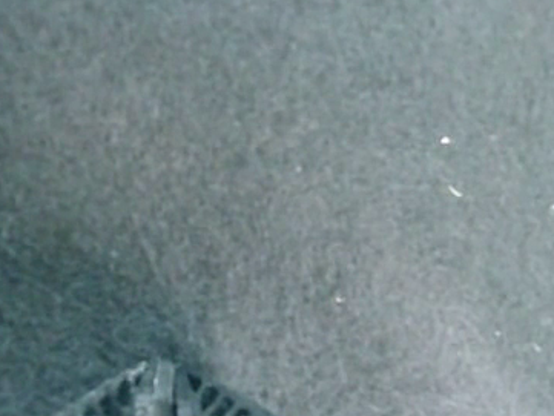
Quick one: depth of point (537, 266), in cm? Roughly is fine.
Estimated at 12 cm.

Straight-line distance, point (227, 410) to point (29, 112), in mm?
About 57 mm, straight-line.

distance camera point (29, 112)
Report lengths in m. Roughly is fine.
Its depth is about 0.11 m.

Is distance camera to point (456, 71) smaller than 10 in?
Yes

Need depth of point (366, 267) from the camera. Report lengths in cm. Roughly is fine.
Looks like 12 cm.

